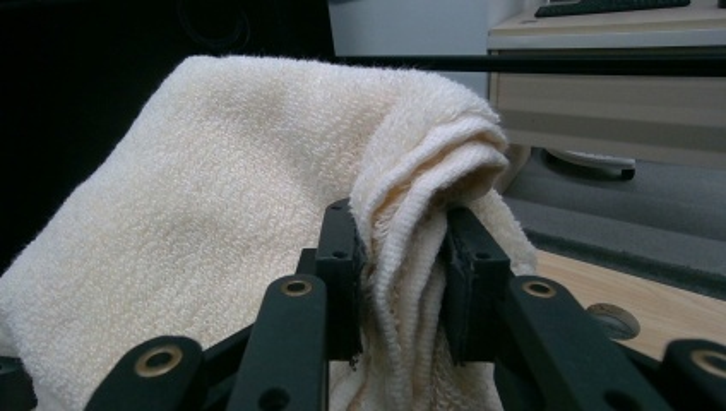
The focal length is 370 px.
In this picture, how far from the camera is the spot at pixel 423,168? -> 8.7 cm
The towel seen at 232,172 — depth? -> 13.5 cm
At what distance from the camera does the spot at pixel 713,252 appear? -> 122.6 cm
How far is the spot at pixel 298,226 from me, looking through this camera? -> 12.6 cm
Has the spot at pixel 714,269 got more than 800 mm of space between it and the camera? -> Yes
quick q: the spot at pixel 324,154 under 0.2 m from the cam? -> Yes
